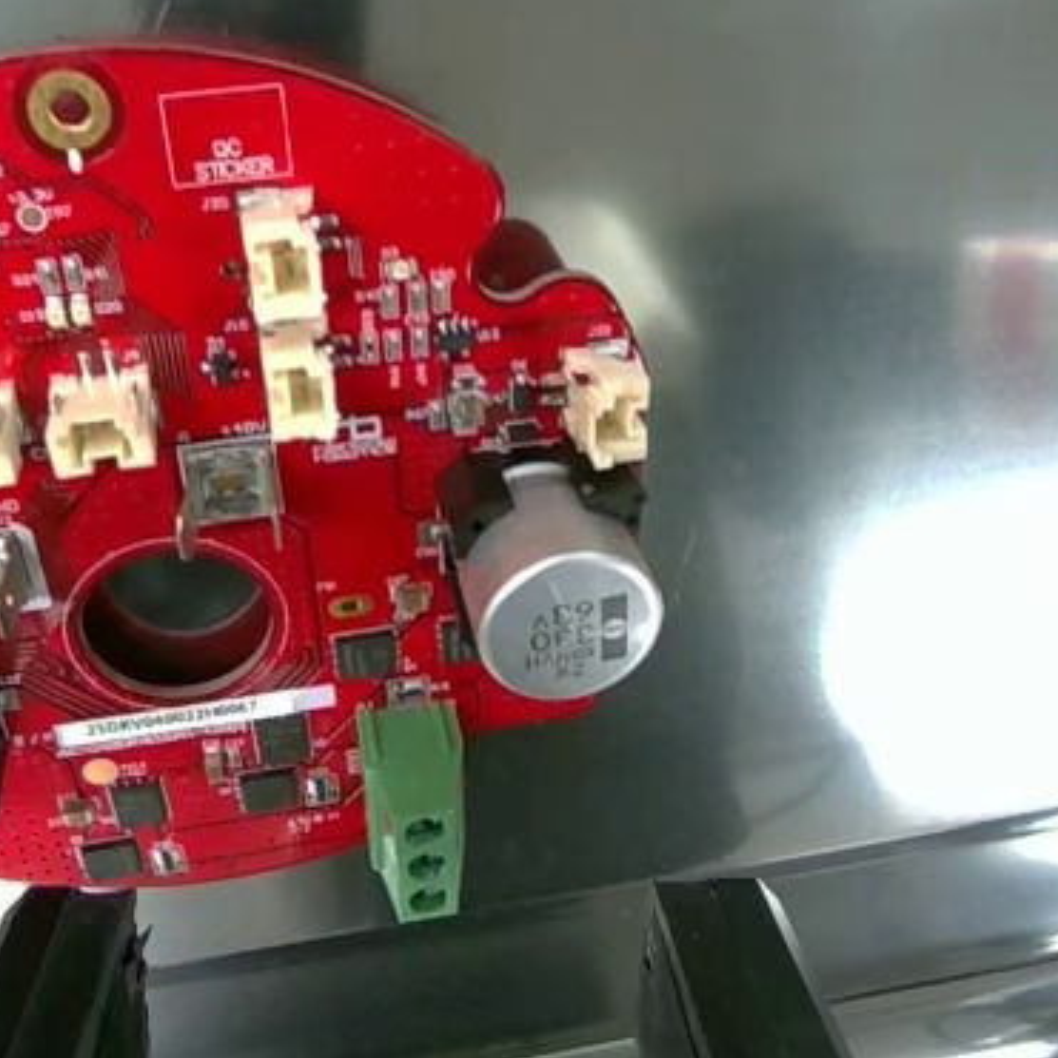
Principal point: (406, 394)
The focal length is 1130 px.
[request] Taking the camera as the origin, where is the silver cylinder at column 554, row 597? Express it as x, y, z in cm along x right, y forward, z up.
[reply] (1.2, 9.1, -1.7)
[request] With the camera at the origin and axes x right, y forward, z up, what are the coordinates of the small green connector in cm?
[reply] (0.1, 11.0, -3.7)
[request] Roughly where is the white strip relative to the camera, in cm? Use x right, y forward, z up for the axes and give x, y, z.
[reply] (-2.0, 11.3, -3.3)
